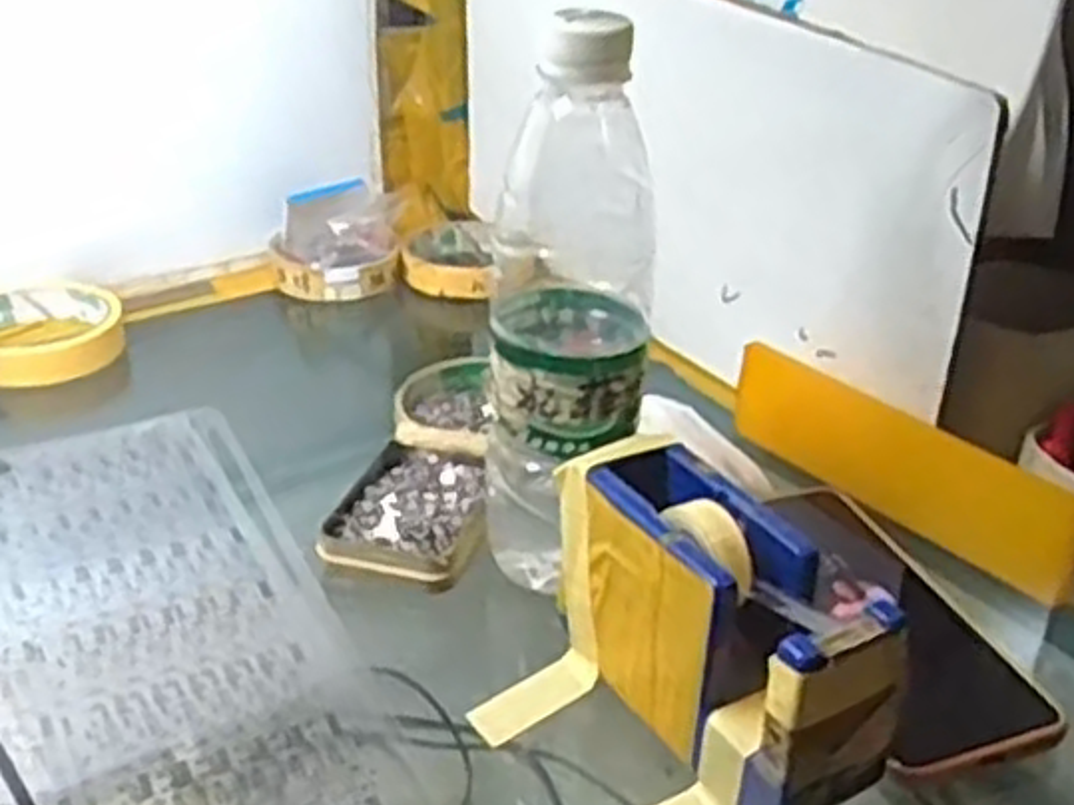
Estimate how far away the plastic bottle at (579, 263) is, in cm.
46.1
